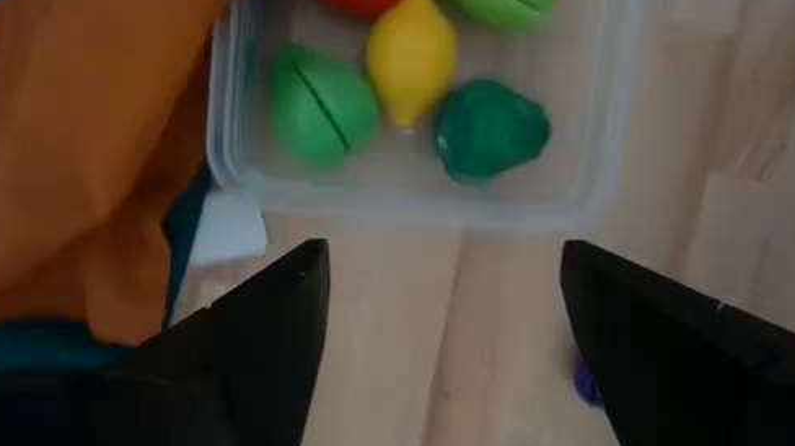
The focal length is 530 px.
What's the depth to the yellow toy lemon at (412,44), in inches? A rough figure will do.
Around 9 inches
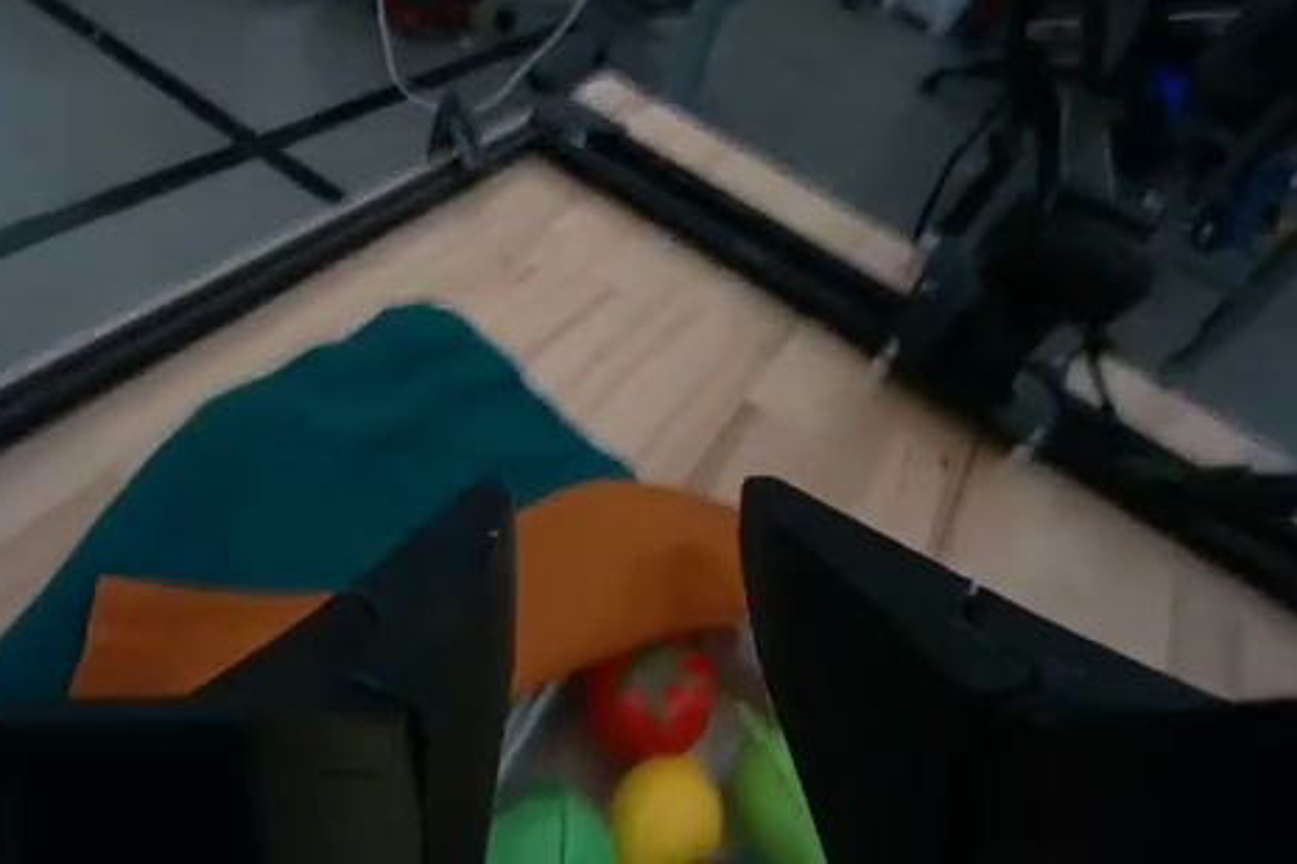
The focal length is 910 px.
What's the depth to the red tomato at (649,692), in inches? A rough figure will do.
Around 14 inches
